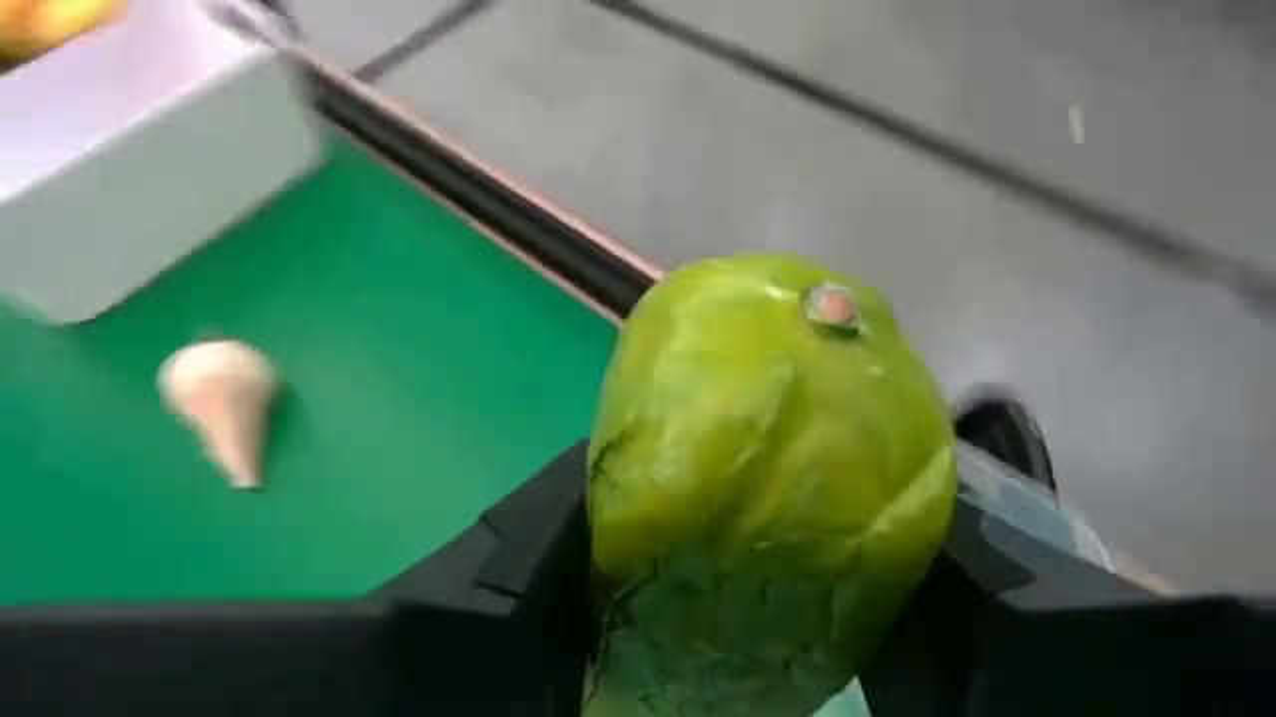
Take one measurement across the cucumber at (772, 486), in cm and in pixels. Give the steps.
Actual size: about 4.0 cm
Edges: (588, 482), (955, 491)
Apparent size = sqrt((955 - 588)^2 + (491 - 482)^2) = 367 px
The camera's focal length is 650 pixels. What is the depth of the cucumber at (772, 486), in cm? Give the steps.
Depth = focal length * actual size / apparent size = 650 * 4.0 / 367 = 7.1 cm
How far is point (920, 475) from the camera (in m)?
0.067
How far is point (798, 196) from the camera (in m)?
1.462
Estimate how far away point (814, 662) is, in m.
0.076
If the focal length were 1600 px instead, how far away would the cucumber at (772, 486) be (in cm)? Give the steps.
Depth = focal length * actual size / apparent size = 1600 * 4.0 / 367 = 17.4 cm
